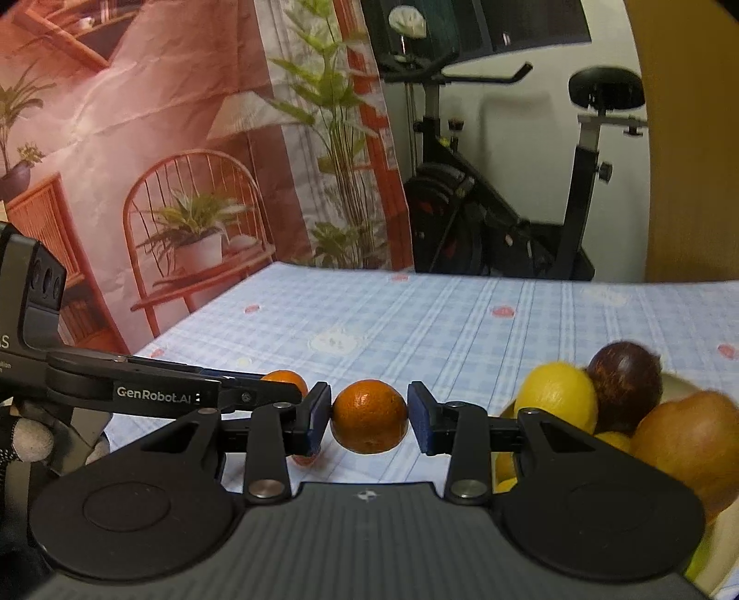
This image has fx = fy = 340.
<question>I'd like to know how much farther pixel column 592, row 235 is than pixel column 199, row 236 from where the camera is. Answer in meters.</question>
<answer>0.140 m</answer>
<question>Between pixel column 451, row 345 and pixel column 450, row 40, which is at greater depth?</question>
<answer>Pixel column 450, row 40</answer>
<question>Pixel column 199, row 236 is how far from pixel column 592, row 235? Answer in meters.</question>
<answer>1.248 m</answer>
